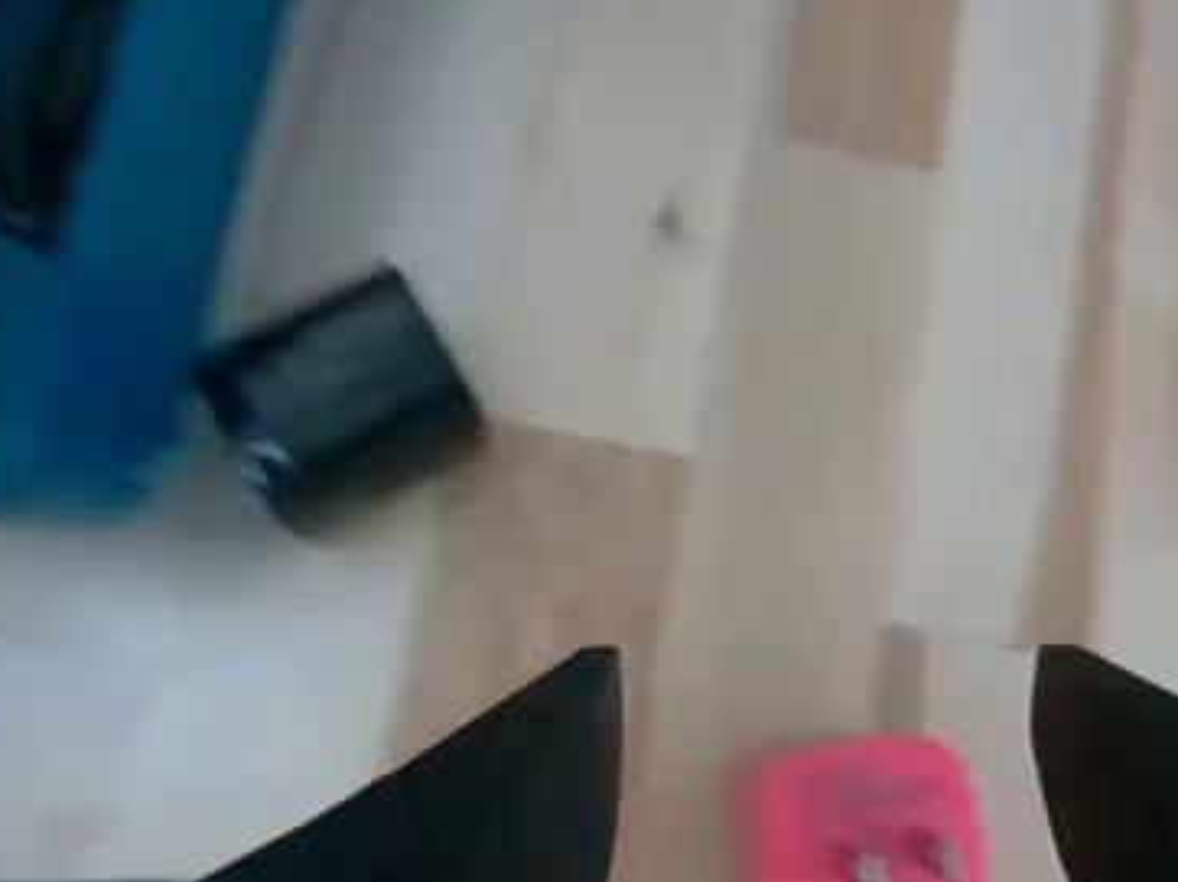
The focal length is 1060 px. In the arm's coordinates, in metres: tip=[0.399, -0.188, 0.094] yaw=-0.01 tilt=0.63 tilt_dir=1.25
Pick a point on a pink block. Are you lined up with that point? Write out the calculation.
Pink block: pixel (857, 854)
Going straight down, the gripper lands at: (688, 730)
Error right in the image ≈ 0.020 m
Error up in the image ≈ -0.021 m
Image right, in the arm's axes = (cos(yaw), sin(yaw)) = (cos(-0.01), sin(-0.01)) = (1.000, -0.010)
Image up, in the arm's axes = (-sin(yaw), cos(yaw)) = (0.010, 1.000)
Move = error right × image right + error up × image up = 0.020 × (1.000, -0.010) + (-0.021) × (0.010, 1.000) = (0.020, -0.021) m
New position = tip + move = (0.399, -0.188) + (0.020, -0.021) = (0.419, -0.209) m
Distance to move = √(0.020² + (-0.021)²) = 0.029 m
Lined up (within 0.02 m)? 0.029 ≥ 0.02, so no
